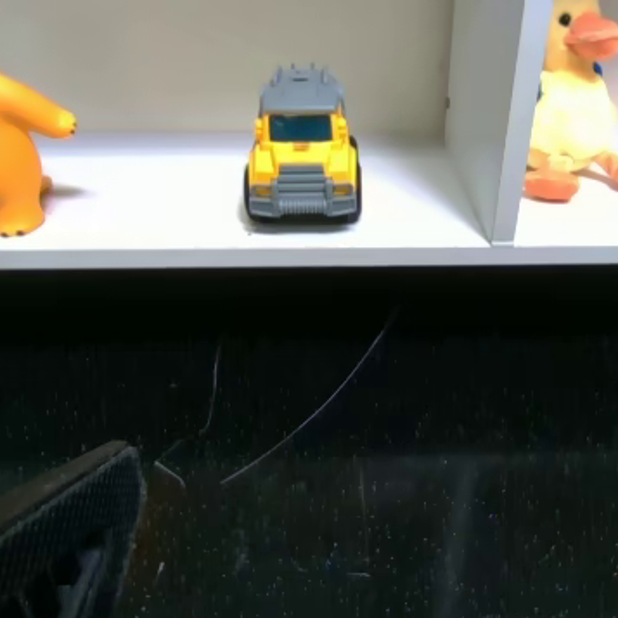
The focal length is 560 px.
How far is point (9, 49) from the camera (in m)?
0.408
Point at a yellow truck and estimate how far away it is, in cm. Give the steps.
Location: (305, 165)
Opposite edges: (255, 144), (355, 144)
Span in pixels = 355 - 255 = 100 px
Physical span ≈ 5.1 cm
Distance = focal length × physical span / span in pixels = 560 × 5.1 / 100 = 28.6 cm
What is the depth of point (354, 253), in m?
0.292
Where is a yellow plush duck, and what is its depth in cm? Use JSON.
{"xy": [573, 111], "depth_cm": 33.6}
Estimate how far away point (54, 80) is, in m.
0.420
